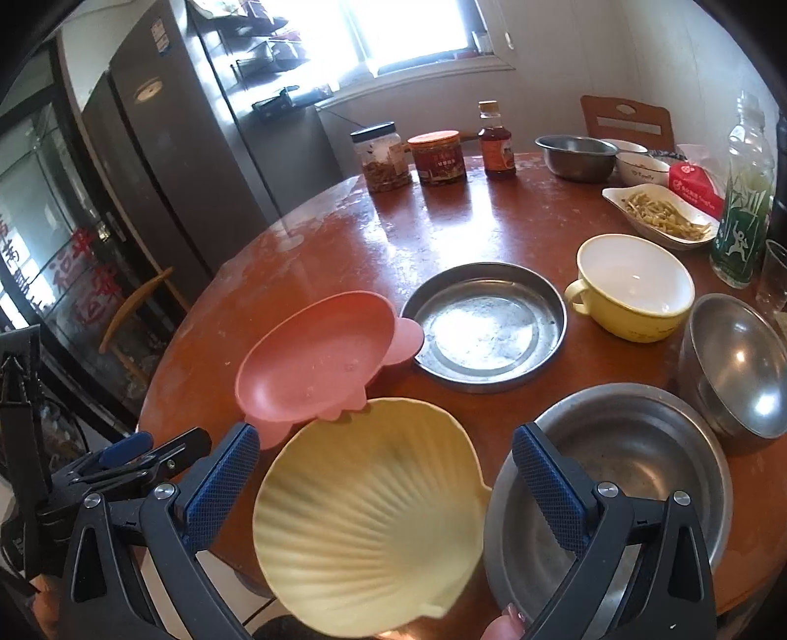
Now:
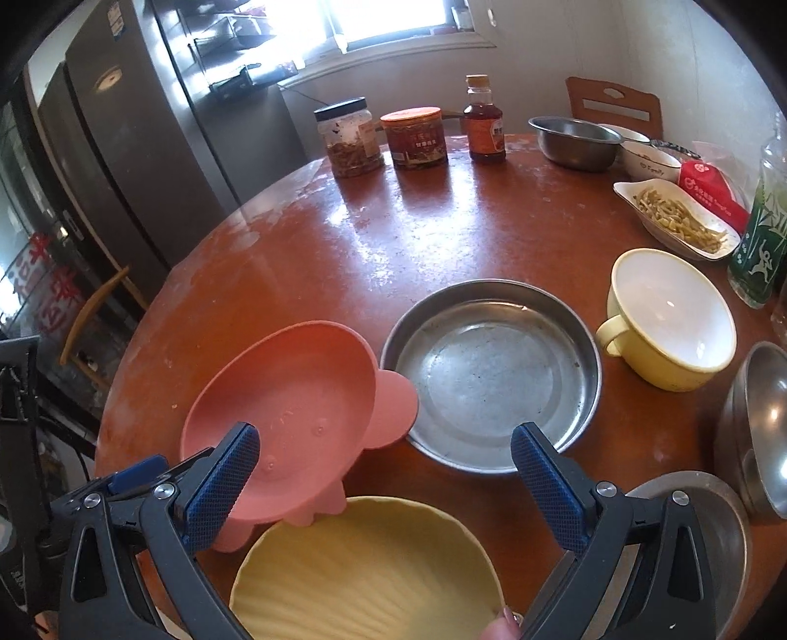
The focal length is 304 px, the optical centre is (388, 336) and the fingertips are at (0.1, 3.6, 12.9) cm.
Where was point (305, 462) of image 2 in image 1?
[337, 387]
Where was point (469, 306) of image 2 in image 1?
[470, 283]
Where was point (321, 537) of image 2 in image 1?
[345, 433]
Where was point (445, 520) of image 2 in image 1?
[440, 413]
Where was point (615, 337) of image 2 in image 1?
[579, 296]
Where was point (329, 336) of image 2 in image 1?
[361, 300]
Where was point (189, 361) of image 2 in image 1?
[240, 330]
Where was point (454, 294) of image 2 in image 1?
[457, 272]
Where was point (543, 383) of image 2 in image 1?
[525, 334]
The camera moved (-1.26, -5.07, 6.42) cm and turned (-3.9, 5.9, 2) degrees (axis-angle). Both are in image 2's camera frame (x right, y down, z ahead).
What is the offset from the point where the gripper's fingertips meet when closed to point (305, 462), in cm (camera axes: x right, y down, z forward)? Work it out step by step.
In image 1: (337, 387)
Lens distortion: too large to triangulate
Depth by eye ≈ 17.3 cm
Right of the camera ≈ -5.2 cm
Down from the camera ≈ 7.8 cm
Offset = (right, down, depth) − fingertips = (-5.2, 7.8, 17.3) − (0.1, 3.6, 12.9) = (-5.3, 4.2, 4.4) cm
If I closed now, would that point be between the fingertips? no
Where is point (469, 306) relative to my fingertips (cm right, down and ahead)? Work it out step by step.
In image 1: (470, 283)
Lens distortion: small
Without the rotation = (470, 283) rotated by (3.9, -5.9, -2) degrees = (436, 260)
Shift in y = 260 − 306 = -46 px
Pixels from centre = 260 − 336 = -76 px
Depth = (focal length × move down − pixels from centre × move ahead) ÷ shift = (304 × (-5.07) − (-76) × 6.42) ÷ (-46) = (-1541.28 − (-487.92)) ÷ (-46) = -1053.36 ÷ (-46) = 22.9 cm
Right of the camera = (x − centre x) × depth ÷ focal length = (469 − 388) × 22.9 ÷ 304 = 6.1 cm
Down from the camera = (y − centre y) × depth ÷ focal length = (306 − 336) × 22.9 ÷ 304 = -2.3 cm
Offset = (right, down, depth) − fingertips = (6.1, -2.3, 22.9) − (0.1, 3.6, 12.9) = (6.0, -5.9, 10.0) cm
If I closed now, would that point be between the fingertips? no
